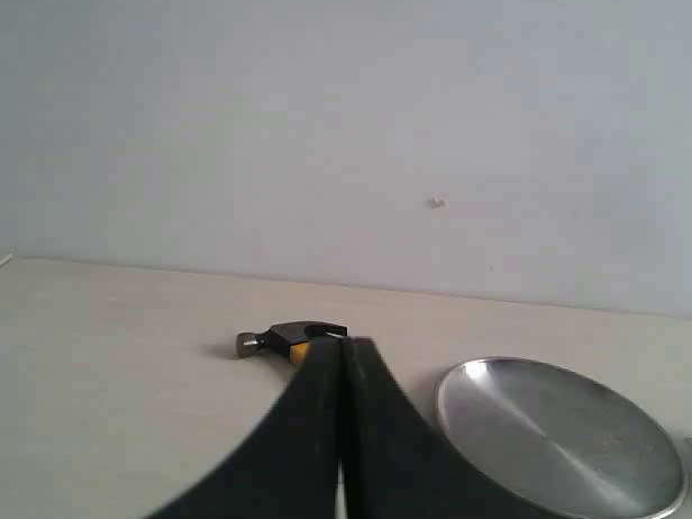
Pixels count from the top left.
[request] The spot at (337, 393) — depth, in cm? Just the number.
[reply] 9.5
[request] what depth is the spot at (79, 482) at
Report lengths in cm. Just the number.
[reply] 38.3
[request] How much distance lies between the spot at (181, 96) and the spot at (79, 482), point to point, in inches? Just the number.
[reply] 16.1
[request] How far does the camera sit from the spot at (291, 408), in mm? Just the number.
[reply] 87
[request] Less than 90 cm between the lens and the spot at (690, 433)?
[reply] Yes
